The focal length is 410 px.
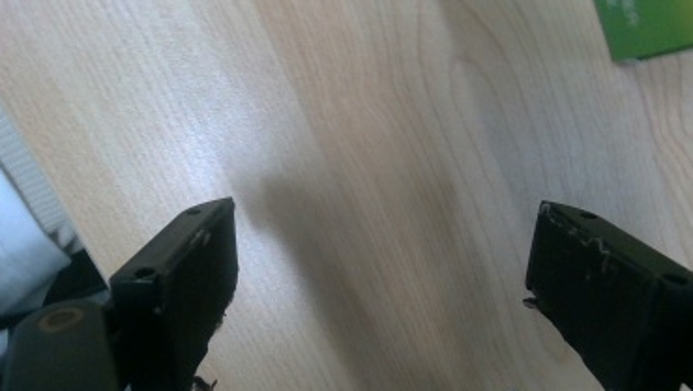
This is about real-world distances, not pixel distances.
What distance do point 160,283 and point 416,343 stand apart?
0.10 metres

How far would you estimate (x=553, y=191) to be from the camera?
0.13 m

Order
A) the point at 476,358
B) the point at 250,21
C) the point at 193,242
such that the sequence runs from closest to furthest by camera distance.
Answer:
1. the point at 193,242
2. the point at 250,21
3. the point at 476,358

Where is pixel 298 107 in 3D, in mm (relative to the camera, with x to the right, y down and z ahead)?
(-14, -26, 120)

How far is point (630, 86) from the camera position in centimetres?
12.2

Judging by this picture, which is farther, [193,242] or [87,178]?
[87,178]

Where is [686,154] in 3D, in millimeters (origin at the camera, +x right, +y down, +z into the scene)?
(105, -13, 126)

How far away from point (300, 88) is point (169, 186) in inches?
1.94

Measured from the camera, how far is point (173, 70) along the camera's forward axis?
117mm

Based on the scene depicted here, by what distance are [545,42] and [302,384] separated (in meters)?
0.13

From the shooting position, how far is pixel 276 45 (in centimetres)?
11.7

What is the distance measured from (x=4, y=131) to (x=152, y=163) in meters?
0.09

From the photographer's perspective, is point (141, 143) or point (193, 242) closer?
point (193, 242)

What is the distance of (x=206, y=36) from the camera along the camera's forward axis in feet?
0.38

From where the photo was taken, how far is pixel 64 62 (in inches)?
4.55

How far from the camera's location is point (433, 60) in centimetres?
11.9

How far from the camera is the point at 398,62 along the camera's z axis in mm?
119

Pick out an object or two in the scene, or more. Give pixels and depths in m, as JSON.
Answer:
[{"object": "carton", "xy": [665, 15], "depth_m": 0.117}]
